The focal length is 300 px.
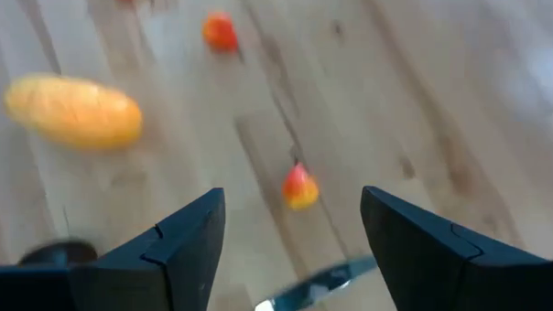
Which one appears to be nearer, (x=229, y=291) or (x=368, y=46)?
(x=229, y=291)

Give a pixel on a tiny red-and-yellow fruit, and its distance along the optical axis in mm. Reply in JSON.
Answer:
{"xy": [298, 187], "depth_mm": 234}

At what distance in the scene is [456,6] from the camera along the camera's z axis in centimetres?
29.1

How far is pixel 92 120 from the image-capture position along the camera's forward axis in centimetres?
21.6

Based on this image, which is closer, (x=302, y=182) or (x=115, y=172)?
(x=302, y=182)

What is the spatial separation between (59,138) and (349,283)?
25.8cm

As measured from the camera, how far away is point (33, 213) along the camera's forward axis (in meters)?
0.255

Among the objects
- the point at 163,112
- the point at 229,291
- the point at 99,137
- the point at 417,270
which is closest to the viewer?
the point at 417,270

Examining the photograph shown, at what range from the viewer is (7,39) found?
0.923 feet

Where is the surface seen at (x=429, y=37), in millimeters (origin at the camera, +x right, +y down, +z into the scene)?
(147, -113, 285)

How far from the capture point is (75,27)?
284 mm

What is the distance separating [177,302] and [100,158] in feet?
0.794

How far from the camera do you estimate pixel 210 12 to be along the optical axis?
0.944 ft

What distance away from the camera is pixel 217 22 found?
0.260 m

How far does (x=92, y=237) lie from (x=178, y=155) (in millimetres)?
101

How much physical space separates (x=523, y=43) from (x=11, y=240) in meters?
0.497

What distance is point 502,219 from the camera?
258mm

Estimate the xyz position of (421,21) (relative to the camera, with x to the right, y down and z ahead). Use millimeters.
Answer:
(140, -130, 288)
